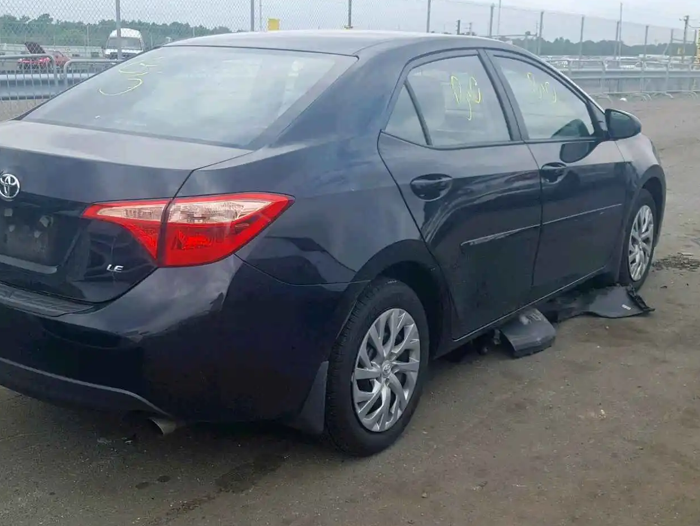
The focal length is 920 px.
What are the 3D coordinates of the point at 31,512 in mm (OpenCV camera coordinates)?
(-1103, 863, 3123)

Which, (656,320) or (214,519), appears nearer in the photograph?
(214,519)

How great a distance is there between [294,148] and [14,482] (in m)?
1.59

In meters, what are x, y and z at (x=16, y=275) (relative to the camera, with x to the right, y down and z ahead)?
(-1.16, 0.04, 3.14)

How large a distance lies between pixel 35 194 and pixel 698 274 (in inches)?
198

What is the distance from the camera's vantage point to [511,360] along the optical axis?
483 cm

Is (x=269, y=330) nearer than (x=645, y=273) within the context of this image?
Yes

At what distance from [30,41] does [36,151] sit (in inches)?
404

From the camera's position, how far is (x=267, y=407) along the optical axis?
10.5 ft

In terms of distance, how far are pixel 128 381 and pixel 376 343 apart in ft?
3.34

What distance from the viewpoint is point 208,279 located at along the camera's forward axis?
115 inches

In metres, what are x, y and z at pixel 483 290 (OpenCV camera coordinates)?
(0.60, 0.12, 4.17)

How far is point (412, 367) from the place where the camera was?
3.77 meters

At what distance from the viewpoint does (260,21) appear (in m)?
15.8

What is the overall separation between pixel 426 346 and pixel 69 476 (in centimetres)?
152

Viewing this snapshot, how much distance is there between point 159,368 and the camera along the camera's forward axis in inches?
116

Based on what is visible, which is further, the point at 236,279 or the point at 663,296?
the point at 663,296

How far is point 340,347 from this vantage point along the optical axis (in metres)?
3.37

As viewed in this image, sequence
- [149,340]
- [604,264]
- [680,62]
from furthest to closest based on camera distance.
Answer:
[680,62] > [604,264] > [149,340]

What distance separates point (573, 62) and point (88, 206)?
24318 mm

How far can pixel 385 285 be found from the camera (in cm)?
354

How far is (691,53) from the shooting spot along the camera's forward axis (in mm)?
36395

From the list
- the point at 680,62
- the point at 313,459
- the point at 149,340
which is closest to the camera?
the point at 149,340
